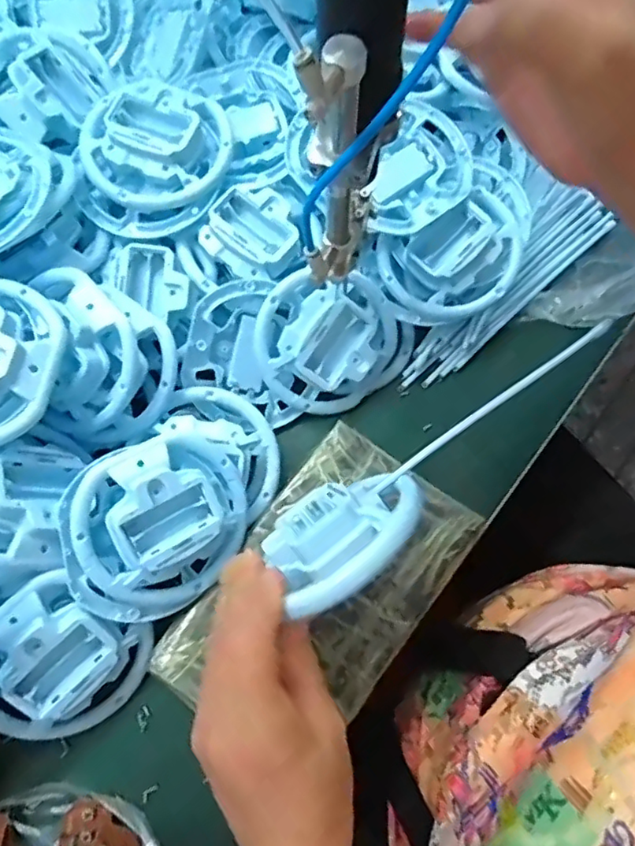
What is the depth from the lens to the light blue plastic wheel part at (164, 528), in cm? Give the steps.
Opposite edges: (155, 436), (155, 621)
True size across the line of sight ≈ 11.2 cm
Size in pixels = 621 - 436 = 185 px
Focal length ≈ 590 px
Depth = focal length × true size / size in pixels = 590 × 11.2 / 185 = 35.7 cm
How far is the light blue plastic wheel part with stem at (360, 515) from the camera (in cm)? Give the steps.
Opposite edges: (284, 581), (610, 320)
True size across the line of sight ≈ 23.5 cm
Size in pixels = √((610 - 284)² + (581 - 320)²) = 418 px
Depth = focal length × true size / size in pixels = 590 × 23.5 / 418 = 33.2 cm
